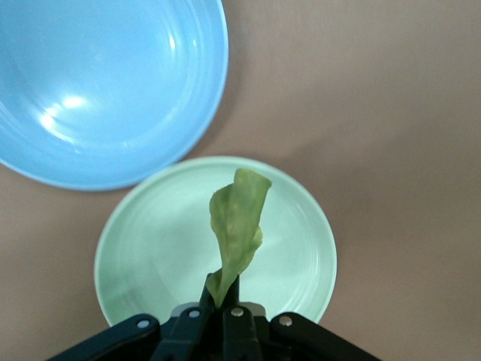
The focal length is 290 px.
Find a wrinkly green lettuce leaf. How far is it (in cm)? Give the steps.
Location: (236, 204)
Opposite edges: (222, 302), (244, 168)
Apparent span = √((244 − 222)² + (302 − 168)²) = 136 px
Actual span ≈ 6.4 cm
Depth = focal length × actual span ÷ apparent span = 290 × 6.4 ÷ 136 = 13.6 cm
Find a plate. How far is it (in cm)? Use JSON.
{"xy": [113, 84], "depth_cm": 21.9}
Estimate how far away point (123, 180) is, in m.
0.22
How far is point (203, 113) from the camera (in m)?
0.21
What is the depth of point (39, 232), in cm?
24.3
